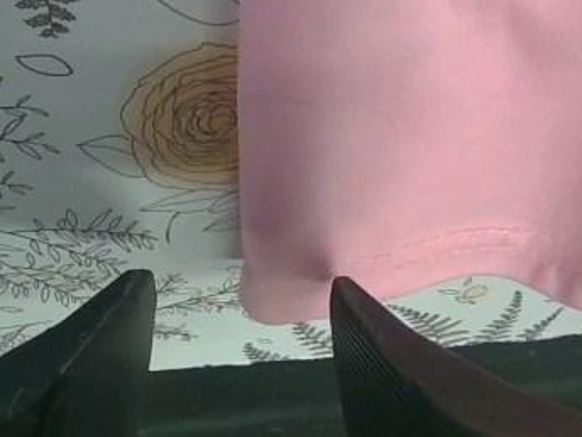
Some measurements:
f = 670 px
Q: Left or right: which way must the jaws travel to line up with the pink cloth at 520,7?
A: I'm going with right.
